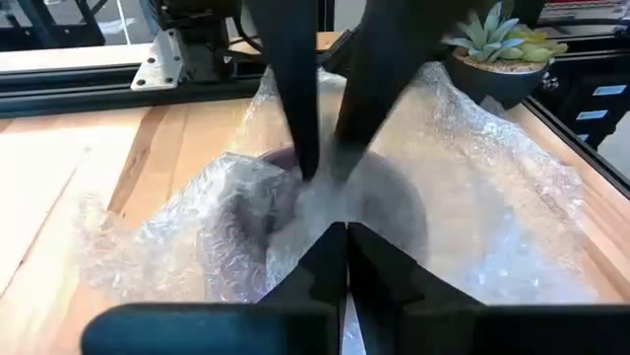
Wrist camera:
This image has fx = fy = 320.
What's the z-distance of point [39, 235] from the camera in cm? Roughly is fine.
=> It's about 24 centimeters away.
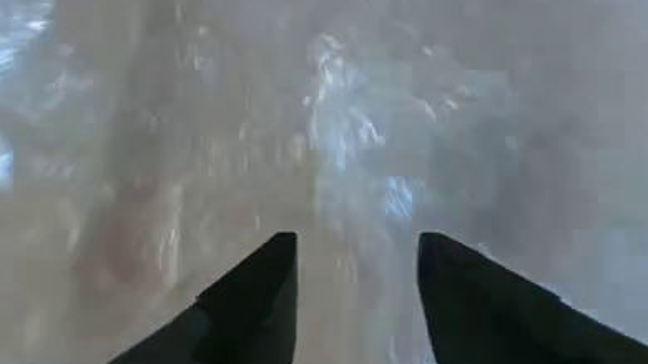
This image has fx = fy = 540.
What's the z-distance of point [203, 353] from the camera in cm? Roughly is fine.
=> It's about 6 centimeters away.
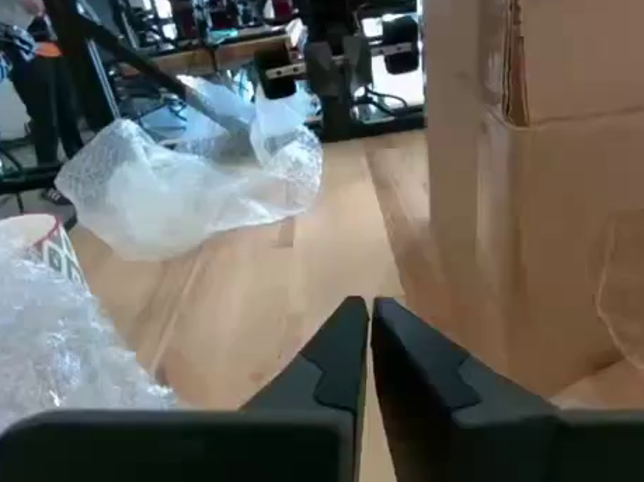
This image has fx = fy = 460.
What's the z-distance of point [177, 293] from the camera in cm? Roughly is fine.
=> It's about 42 centimeters away.
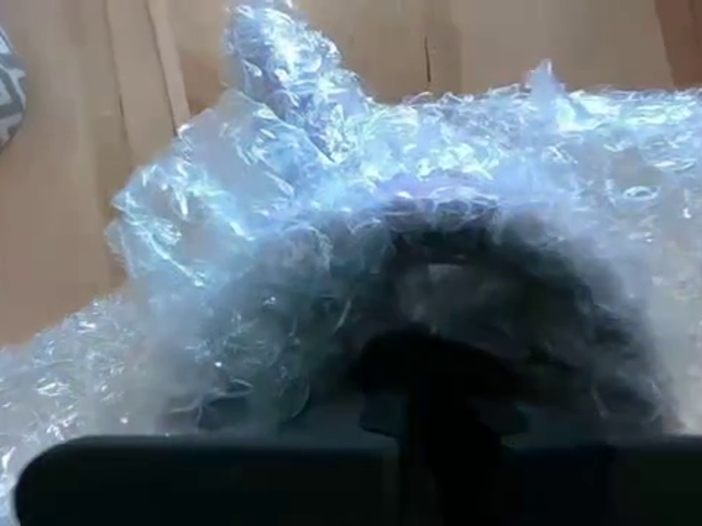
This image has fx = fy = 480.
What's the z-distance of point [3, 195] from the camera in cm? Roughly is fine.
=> It's about 16 centimeters away.
